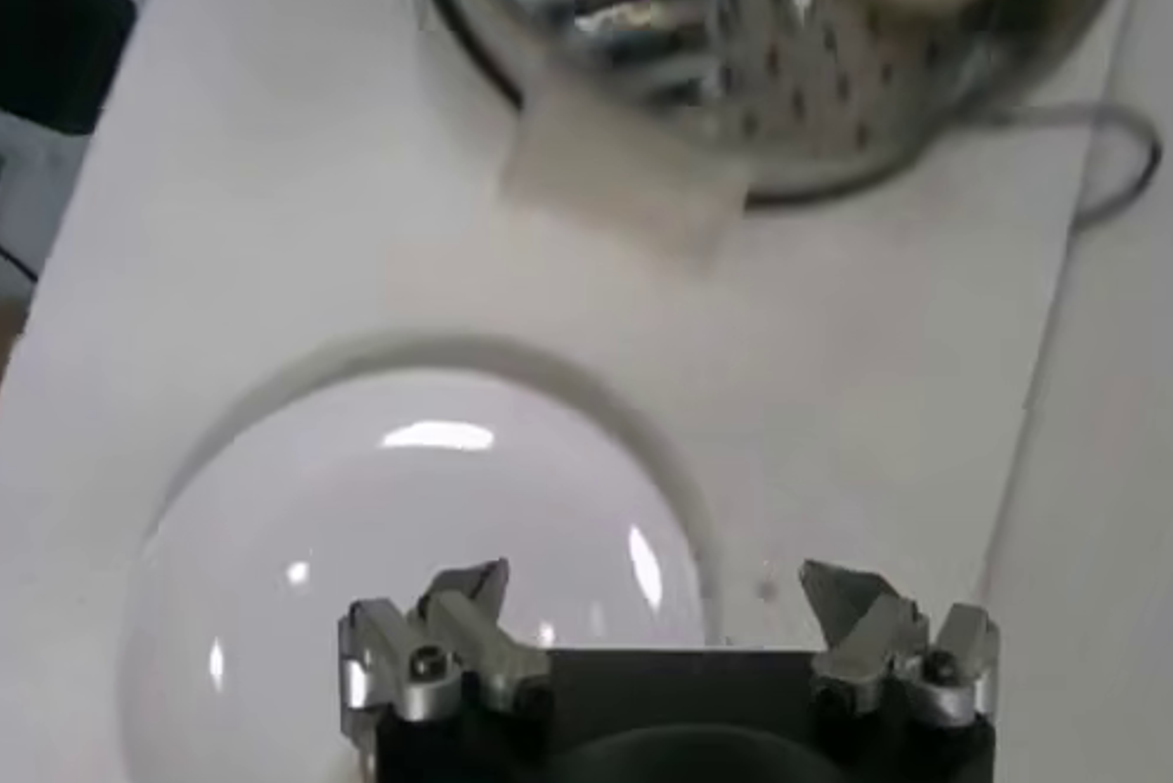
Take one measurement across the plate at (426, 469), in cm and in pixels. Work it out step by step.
Real size ≈ 29.2 cm
Edges: (119, 706), (632, 458)
Size in pixels = sqrt((632 - 119)^2 + (706 - 458)^2) = 570 px
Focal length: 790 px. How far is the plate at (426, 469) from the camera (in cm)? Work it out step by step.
Depth = focal length * real size / size in pixels = 790 * 29.2 / 570 = 40.5 cm
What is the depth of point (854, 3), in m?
0.352
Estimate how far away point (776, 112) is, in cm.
34.5
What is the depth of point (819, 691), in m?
0.150
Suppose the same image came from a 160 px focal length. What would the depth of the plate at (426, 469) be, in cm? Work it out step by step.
Depth = focal length * real size / size in pixels = 160 * 29.2 / 570 = 8.2 cm
